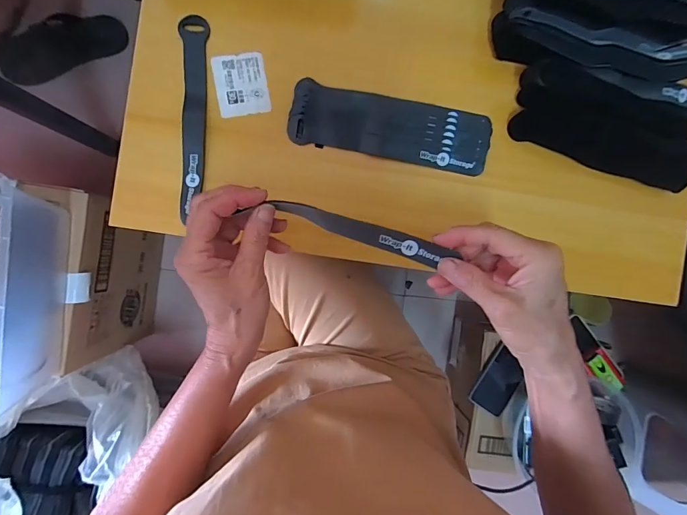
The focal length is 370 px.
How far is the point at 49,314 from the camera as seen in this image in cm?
52.4

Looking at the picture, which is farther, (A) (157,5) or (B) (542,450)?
(A) (157,5)

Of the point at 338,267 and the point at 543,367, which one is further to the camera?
the point at 338,267

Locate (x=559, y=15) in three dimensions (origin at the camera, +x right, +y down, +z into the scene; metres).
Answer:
(0.202, -0.226, 0.342)

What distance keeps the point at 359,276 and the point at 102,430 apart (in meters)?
0.465

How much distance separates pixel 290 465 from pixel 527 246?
21.8cm

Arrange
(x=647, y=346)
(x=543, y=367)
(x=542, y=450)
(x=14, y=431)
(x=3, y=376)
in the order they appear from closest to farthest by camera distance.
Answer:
(x=543, y=367), (x=542, y=450), (x=3, y=376), (x=14, y=431), (x=647, y=346)

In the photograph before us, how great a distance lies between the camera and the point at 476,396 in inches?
28.12

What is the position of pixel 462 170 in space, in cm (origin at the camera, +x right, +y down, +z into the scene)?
(12.1, -8.9, 37.6)

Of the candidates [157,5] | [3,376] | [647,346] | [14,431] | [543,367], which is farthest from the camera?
[647,346]

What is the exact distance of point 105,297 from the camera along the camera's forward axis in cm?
65.0

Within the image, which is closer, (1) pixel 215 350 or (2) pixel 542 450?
(1) pixel 215 350

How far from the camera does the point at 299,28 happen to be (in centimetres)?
40.6

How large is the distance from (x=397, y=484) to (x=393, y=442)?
1.75 inches

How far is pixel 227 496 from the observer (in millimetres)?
231

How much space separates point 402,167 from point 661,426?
1209mm

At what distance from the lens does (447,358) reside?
876 millimetres

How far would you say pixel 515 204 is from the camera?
0.395 m

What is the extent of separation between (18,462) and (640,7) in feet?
3.247

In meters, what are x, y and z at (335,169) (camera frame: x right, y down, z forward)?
(-0.008, -0.087, 0.369)

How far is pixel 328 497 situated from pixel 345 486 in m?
0.014

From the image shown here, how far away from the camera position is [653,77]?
0.359m

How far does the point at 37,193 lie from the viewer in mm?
562
